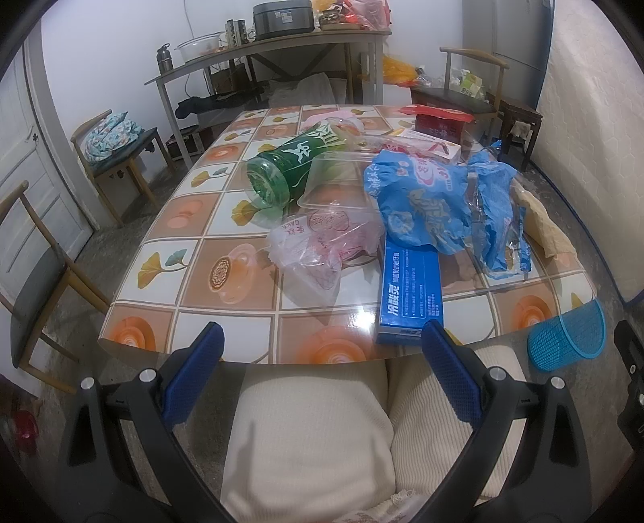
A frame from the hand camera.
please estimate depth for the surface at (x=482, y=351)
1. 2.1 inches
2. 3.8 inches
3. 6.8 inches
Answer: 3
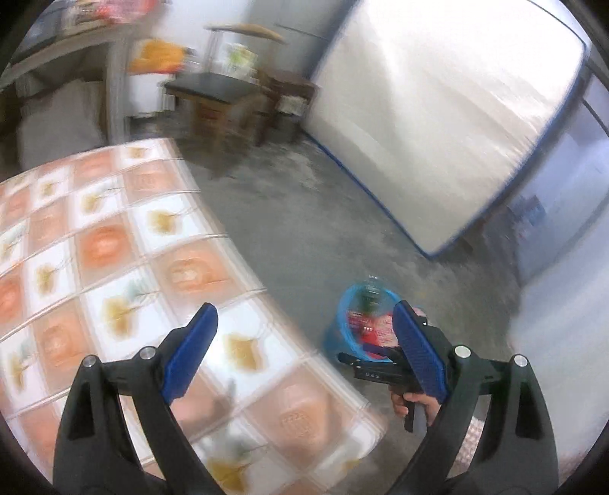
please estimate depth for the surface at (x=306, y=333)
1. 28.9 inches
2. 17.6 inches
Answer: 1
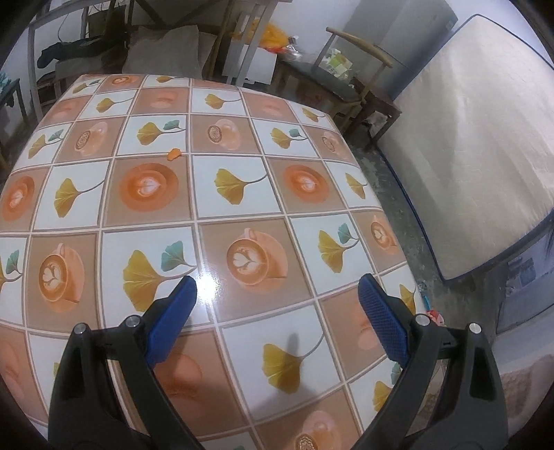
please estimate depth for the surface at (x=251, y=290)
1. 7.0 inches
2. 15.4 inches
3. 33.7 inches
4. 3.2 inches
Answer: 1
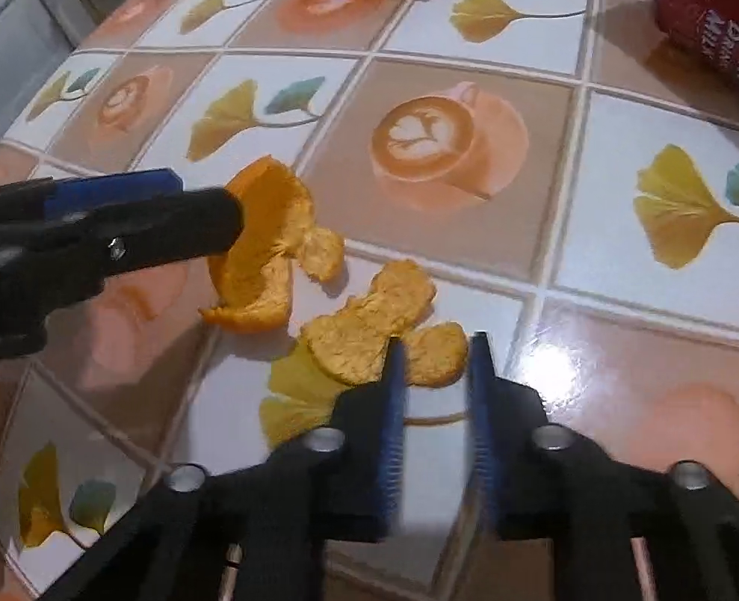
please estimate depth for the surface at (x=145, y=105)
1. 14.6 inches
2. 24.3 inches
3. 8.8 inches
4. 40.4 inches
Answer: 3
